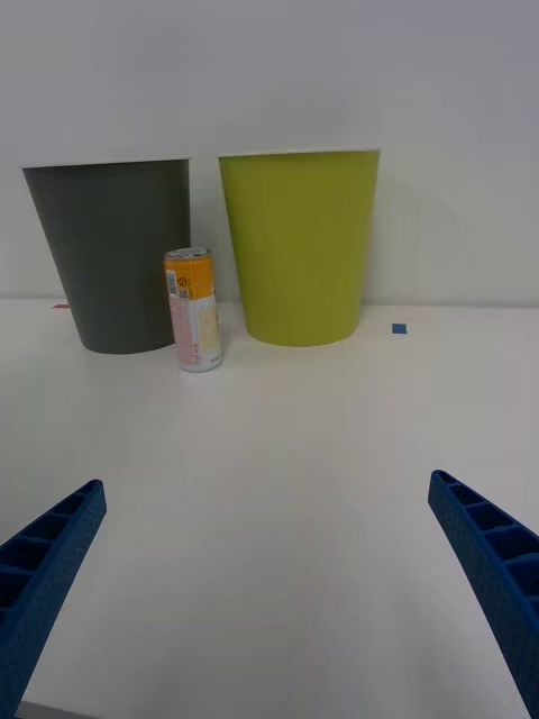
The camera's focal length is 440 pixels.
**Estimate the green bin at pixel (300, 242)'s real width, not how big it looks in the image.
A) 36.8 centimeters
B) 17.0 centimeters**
B)

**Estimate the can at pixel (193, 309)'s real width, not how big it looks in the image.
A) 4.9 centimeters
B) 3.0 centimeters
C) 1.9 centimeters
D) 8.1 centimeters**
A)

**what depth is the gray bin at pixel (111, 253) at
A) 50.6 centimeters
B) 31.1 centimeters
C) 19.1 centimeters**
A)

